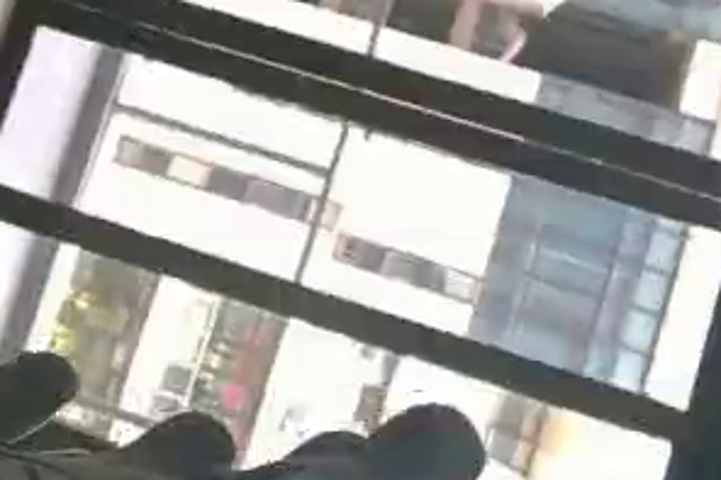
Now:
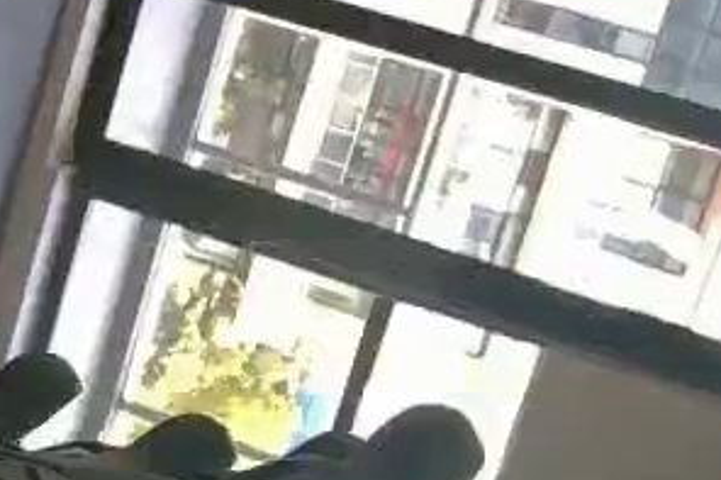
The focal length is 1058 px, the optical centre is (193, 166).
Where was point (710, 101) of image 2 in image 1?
[530, 348]
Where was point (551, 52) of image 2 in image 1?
[381, 295]
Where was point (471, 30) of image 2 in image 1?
[300, 273]
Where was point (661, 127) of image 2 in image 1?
[484, 376]
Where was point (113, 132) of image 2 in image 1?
out of view
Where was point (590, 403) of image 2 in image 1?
out of view
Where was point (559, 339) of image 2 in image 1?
out of view
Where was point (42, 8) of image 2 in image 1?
out of view
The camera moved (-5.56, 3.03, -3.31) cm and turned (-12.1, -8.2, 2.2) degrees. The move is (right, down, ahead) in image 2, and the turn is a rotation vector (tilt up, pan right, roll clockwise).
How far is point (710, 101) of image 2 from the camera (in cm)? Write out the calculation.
Match in image 1: (530, 348)
Lens distortion: small
Corrected for the turn = (530, 348) rotated by (12.1, 8.2, -2.2) degrees = (704, 110)
Disparity in y = 110 − 101 = 9 px, too small to triangulate
Depth by eye ≈ 251.8 cm
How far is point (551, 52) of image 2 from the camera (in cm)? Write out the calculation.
Match in image 1: (381, 295)
Lens distortion: small
Corrected for the turn = (381, 295) rotated by (12.1, 8.2, -2.2) degrees = (543, 60)
Disparity in x = 543 − 551 = -8 px, too small to triangulate
Depth by eye ≈ 265.4 cm
